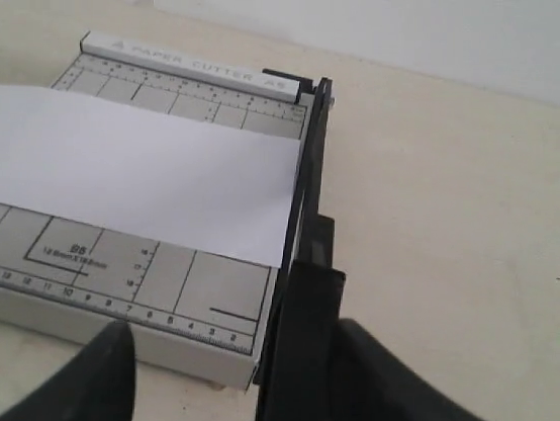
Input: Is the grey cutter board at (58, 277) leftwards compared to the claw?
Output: Yes
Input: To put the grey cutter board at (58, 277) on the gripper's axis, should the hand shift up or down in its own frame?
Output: Down
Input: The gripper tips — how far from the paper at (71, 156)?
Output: 21.3 centimeters
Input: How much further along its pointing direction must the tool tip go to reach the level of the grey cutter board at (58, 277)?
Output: 11.5 centimeters
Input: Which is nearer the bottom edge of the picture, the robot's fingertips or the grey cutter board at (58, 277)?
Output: The robot's fingertips
